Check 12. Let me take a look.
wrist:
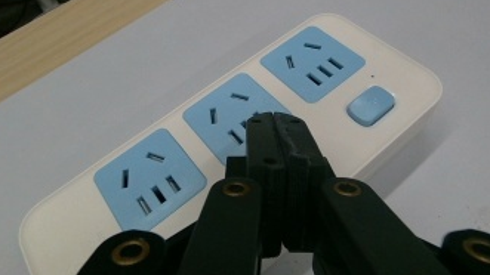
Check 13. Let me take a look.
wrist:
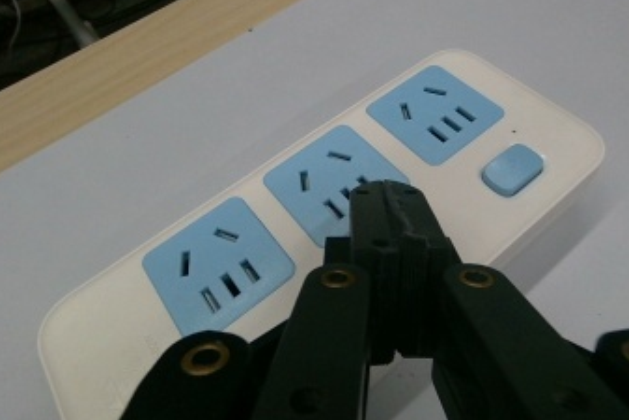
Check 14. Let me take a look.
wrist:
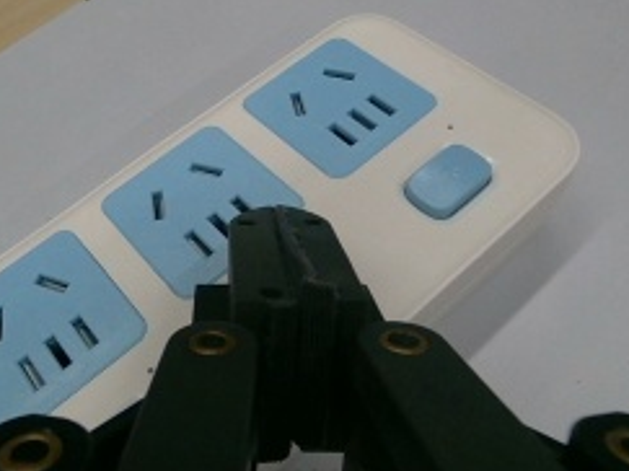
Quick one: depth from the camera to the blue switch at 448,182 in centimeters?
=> 11.7
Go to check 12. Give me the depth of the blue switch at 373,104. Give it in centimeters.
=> 12.5
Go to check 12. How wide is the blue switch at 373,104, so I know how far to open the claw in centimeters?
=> 1.3
